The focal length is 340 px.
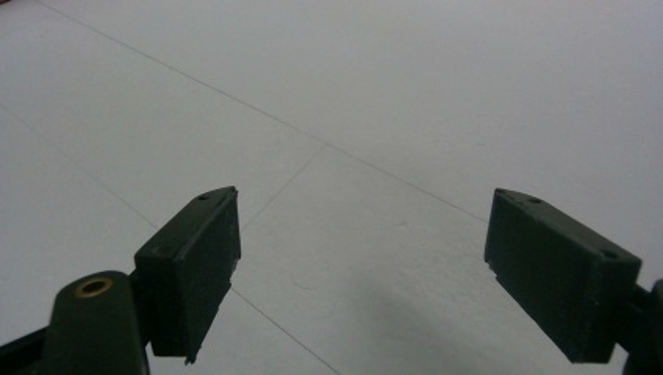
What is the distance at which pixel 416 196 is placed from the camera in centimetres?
17.3

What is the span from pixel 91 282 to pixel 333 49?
23.2 centimetres

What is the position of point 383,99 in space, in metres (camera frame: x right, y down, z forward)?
(0.034, -0.056, 0.218)

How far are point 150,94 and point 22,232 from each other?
11.0cm

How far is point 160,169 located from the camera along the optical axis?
19.0 cm

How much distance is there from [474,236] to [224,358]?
0.119 meters

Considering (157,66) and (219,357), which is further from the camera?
(157,66)

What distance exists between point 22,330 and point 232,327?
0.088 m

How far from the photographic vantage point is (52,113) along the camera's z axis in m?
0.222

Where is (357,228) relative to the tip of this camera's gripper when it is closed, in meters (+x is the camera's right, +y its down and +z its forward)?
(0.004, 0.014, 0.050)

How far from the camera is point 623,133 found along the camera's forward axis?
7.60 inches

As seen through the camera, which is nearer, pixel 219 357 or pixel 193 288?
pixel 193 288

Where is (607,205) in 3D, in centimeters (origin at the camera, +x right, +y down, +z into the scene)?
(13.5, 0.9, 16.5)

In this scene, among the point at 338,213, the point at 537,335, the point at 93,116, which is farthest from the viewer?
the point at 93,116

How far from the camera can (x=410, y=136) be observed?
19.8cm

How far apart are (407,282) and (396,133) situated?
90 mm

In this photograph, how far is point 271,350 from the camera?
5.20 inches

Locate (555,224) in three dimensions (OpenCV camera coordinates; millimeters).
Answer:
(48, 8, 72)

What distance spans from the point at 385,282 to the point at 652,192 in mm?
143

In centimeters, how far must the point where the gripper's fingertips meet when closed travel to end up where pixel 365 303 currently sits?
5.1

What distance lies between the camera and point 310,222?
166mm

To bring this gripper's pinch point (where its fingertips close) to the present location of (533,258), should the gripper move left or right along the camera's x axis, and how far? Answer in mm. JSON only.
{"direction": "right", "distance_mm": 37}

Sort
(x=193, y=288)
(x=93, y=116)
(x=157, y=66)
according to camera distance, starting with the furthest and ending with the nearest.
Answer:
1. (x=157, y=66)
2. (x=93, y=116)
3. (x=193, y=288)

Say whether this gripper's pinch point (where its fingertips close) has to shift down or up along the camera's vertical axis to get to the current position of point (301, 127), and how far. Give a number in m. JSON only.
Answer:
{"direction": "up", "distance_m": 0.043}

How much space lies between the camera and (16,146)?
20.5 centimetres

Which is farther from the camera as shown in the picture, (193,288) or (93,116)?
(93,116)

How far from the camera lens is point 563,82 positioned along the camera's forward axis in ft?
0.732
